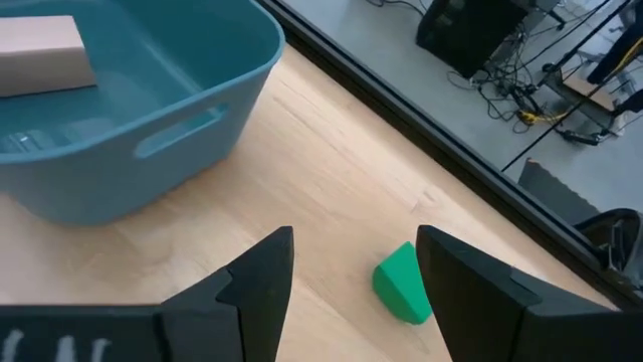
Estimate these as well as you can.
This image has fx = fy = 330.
Q: To keep the tan block at pixel <40, 54> from colliding with the green block at pixel <401, 285>, which sideways direction in the image should it not be moved, left or right?
A: Right
Q: If a box is put right beside the tan block at pixel <40, 54> on its right-hand side in the picture, is it horizontally closer to the green block at pixel <401, 285> than the tan block at pixel <40, 54> is?
A: Yes
Q: Going from the top of the image toward the bottom, which do you get to later: the tan block at pixel <40, 54> or the green block at pixel <401, 285>?
A: The green block
